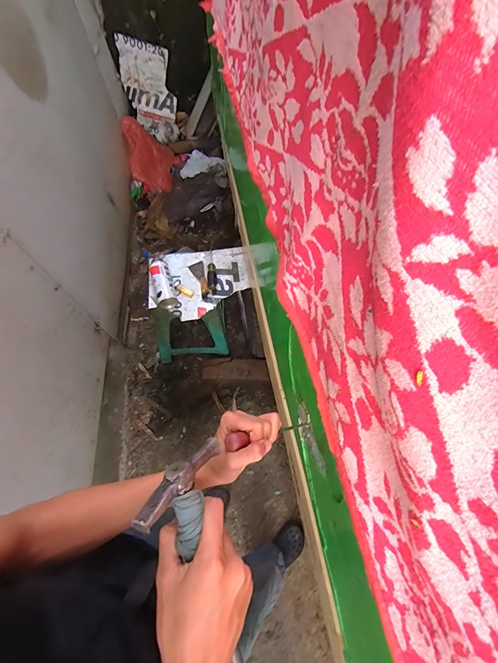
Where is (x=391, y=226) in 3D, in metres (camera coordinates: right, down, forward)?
(0.100, -0.074, 0.211)

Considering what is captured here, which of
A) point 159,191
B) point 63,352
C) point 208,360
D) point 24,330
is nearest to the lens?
point 24,330

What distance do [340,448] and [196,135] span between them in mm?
1886

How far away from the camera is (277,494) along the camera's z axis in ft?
4.01

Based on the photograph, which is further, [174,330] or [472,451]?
[174,330]

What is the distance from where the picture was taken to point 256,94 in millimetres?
543

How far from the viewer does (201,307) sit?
3.416 feet

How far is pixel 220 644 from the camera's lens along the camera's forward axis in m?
0.24

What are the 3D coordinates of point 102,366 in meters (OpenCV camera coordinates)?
(-0.559, 0.132, 1.149)

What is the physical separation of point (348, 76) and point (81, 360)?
102.7 centimetres

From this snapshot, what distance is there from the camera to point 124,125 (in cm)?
150.4

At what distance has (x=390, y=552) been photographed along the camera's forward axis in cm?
32.6

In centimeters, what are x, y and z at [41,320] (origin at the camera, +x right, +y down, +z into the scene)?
(-56.5, -3.1, 82.5)

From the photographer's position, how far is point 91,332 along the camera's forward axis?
1110 millimetres

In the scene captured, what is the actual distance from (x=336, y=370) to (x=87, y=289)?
3.478 ft

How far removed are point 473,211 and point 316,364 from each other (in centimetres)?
28.1

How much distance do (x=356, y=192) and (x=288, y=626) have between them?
1392mm

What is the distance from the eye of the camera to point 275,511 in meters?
1.20

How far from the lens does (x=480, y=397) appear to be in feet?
0.64

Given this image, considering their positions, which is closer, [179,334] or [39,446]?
[39,446]

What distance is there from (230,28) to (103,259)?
0.90 meters

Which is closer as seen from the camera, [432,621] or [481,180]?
[481,180]

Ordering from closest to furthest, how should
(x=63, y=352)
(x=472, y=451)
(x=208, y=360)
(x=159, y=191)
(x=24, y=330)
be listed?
(x=472, y=451), (x=24, y=330), (x=63, y=352), (x=208, y=360), (x=159, y=191)
